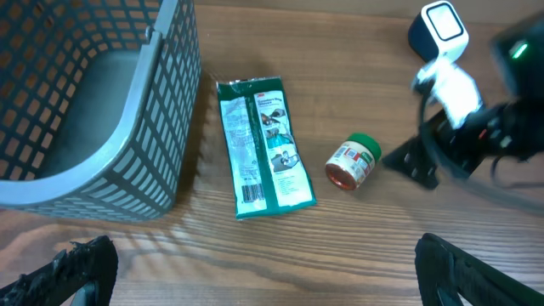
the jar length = 100 mm
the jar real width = 64 mm
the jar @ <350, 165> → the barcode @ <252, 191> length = 169 mm
